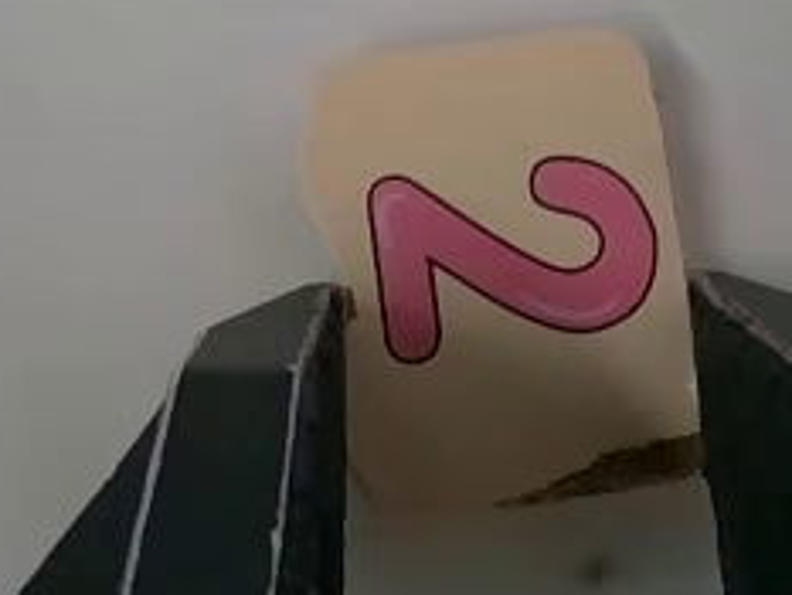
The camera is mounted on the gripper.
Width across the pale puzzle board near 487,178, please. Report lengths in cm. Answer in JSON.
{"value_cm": 2.5}
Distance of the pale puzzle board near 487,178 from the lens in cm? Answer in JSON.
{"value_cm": 10.3}
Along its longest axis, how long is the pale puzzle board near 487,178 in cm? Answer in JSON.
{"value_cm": 3.6}
